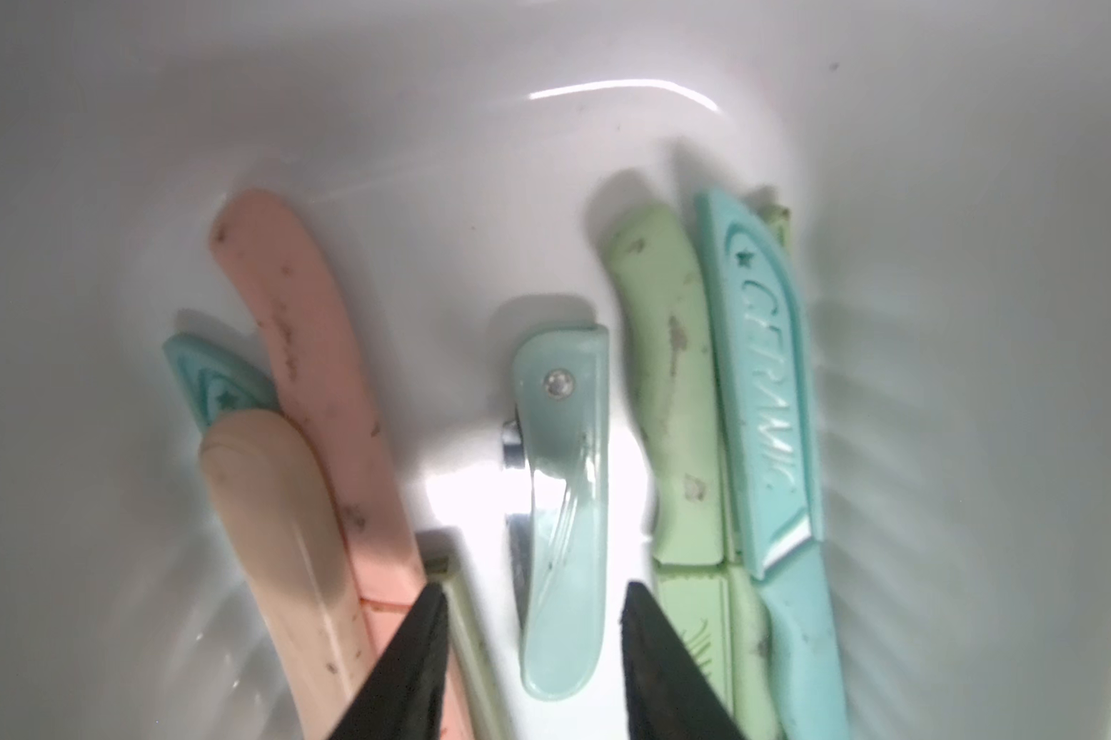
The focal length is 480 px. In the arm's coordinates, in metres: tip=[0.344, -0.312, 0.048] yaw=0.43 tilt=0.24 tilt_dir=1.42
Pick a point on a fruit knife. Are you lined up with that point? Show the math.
Fruit knife: at (561, 471)
Spot straight below the gripper: (517, 521)
Gap right in the image ≈ 0.011 m
Gap up in the image ≈ 0.014 m
Image right, in the arm's axes = (cos(yaw), sin(yaw)) = (cos(0.43), sin(0.43)) = (0.909, 0.417)
Image up, in the arm's axes = (-sin(yaw), cos(yaw)) = (-0.417, 0.909)
Move = gap right × image right + gap up × image up = 0.011 × (0.909, 0.417) + 0.014 × (-0.417, 0.909) = (0.004, 0.017) m
Target = tip + move = (0.344, -0.312) + (0.004, 0.017) = (0.348, -0.295) m
Length of the move = √(0.004² + 0.017²) = 0.017 m
Lined up (within 0.02 m)? 0.017 < 0.02, so yes
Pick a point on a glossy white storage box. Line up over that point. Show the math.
Glossy white storage box: at (141, 92)
Spot straight below the gripper: (517, 521)
Gap right in the image ≈ -0.068 m
Gap up in the image ≈ 0.092 m
Image right, in the arm's axes = (cos(yaw), sin(yaw)) = (cos(0.43), sin(0.43)) = (0.909, 0.417)
Image up, in the arm's axes = (-sin(yaw), cos(yaw)) = (-0.417, 0.909)
Move = gap right × image right + gap up × image up = -0.068 × (0.909, 0.417) + 0.092 × (-0.417, 0.909) = (-0.100, 0.055) m
Target = tip + move = (0.344, -0.312) + (-0.100, 0.055) = (0.244, -0.257) m
Length of the move = √((-0.100)² + 0.055²) = 0.114 m
Lined up before moving (within 0.02 m)? 0.114 ≥ 0.02, so no
